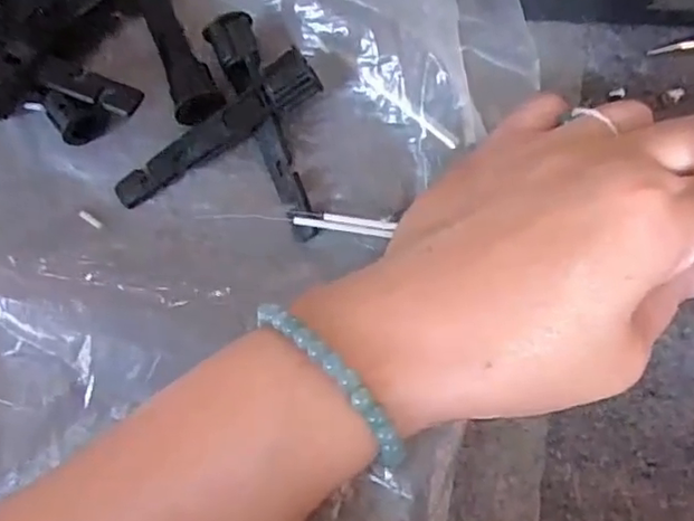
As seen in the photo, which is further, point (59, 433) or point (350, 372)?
point (59, 433)

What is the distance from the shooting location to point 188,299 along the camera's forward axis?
226 millimetres

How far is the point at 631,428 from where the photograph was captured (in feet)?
0.712

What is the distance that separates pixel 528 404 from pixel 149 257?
13.9cm

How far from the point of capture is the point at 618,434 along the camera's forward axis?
217 millimetres

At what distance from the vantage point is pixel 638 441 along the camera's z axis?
8.52 inches

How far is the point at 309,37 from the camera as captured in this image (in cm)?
24.5

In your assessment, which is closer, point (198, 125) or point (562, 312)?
point (562, 312)

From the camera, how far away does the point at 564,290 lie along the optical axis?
164mm

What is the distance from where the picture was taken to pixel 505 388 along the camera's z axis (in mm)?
166

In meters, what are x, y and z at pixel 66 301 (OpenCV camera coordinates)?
(-0.095, 0.014, 0.223)

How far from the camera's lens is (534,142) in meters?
0.199

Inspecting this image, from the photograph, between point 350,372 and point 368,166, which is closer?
point 350,372

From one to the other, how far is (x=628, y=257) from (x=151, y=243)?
0.518 feet

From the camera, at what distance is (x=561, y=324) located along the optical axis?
0.164m

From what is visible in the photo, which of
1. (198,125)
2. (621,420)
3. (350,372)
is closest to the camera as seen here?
(350,372)

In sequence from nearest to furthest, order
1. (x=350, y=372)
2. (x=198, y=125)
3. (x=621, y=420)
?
(x=350, y=372)
(x=621, y=420)
(x=198, y=125)

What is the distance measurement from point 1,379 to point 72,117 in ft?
0.309

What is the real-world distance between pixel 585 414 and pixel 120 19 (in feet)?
0.711

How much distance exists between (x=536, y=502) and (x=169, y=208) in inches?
6.34

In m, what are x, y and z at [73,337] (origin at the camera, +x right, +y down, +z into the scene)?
(-0.094, 0.026, 0.226)

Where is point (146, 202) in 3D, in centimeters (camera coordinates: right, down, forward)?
(-7.3, -2.1, 24.3)
